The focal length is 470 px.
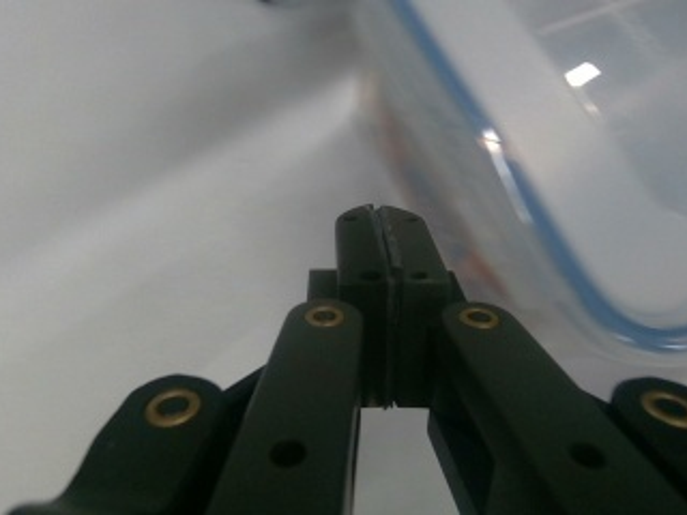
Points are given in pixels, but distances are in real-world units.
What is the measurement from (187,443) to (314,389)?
1.7 cm

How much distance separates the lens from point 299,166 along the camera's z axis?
16.1cm

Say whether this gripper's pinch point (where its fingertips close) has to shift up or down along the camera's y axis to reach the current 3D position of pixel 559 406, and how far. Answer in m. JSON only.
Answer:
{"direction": "down", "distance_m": 0.023}

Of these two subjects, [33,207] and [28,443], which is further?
[33,207]

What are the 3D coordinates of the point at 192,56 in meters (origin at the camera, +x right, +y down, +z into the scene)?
(-0.056, -0.075, 0.172)

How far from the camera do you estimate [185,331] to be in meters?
0.138

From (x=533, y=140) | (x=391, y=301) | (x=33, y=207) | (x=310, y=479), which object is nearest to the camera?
(x=310, y=479)

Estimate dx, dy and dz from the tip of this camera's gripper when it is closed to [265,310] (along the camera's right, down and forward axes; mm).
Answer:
(-29, 21, 35)

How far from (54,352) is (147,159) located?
0.220 feet

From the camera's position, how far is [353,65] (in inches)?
6.98

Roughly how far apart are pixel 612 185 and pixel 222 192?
142 mm

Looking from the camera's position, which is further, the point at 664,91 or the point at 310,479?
the point at 664,91

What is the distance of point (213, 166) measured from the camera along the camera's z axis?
158 millimetres

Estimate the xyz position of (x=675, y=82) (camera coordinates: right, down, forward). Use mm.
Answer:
(136, -72, 189)

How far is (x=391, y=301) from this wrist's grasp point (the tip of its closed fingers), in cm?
2.6

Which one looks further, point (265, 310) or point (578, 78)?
point (578, 78)

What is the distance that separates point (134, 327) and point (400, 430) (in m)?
0.084

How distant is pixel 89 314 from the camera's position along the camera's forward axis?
0.449 ft

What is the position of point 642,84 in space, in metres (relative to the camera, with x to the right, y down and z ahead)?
(0.121, -0.070, 0.188)

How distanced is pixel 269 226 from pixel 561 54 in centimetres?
14.0

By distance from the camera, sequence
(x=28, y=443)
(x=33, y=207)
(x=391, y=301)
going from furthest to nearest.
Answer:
(x=33, y=207)
(x=28, y=443)
(x=391, y=301)

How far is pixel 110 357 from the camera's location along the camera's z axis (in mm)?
133

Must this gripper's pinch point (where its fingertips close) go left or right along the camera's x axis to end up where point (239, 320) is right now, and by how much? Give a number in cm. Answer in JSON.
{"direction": "left", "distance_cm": 3.6}

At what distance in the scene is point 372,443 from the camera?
0.133m

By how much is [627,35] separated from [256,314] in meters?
0.192

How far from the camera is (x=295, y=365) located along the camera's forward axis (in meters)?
0.065

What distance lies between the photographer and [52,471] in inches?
4.79
